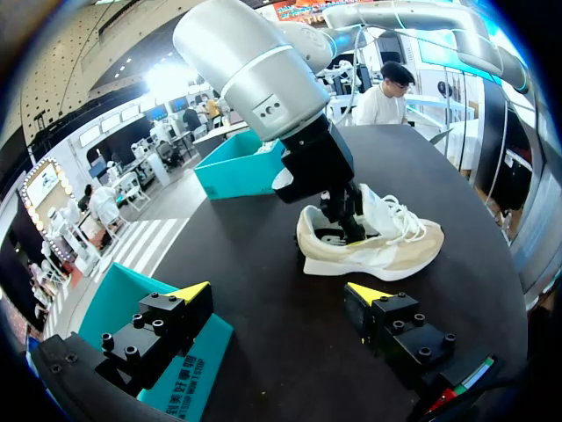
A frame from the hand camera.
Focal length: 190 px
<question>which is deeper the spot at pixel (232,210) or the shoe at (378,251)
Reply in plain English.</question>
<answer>The spot at pixel (232,210) is further.</answer>
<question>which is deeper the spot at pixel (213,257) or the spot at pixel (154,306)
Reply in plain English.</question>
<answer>The spot at pixel (213,257) is further.</answer>
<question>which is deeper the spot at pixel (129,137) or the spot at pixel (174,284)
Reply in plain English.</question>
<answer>The spot at pixel (129,137) is further.</answer>
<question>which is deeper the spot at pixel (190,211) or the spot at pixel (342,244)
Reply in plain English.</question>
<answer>The spot at pixel (190,211) is further.</answer>
